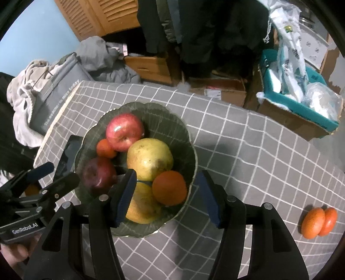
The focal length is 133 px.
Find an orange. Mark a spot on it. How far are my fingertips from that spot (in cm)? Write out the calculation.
Where the fingertips would meet: at (168, 176), depth ≈ 12.9 cm
Orange: at (169, 187), depth ≈ 14.9 cm
Ahead = object depth - fingertip depth = 14.9 - 12.9 = 2.0 cm
Right of the fingertips ≈ 0.3 cm
Down from the fingertips ≈ 2.0 cm
Distance = sqrt(ahead^2 + right^2 + down^2) = sqrt(2.0^2 + 0.3^2 + 2.0^2) = 2.8 cm
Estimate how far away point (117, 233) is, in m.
0.157
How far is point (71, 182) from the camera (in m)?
0.111
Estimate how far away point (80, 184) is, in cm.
21.7
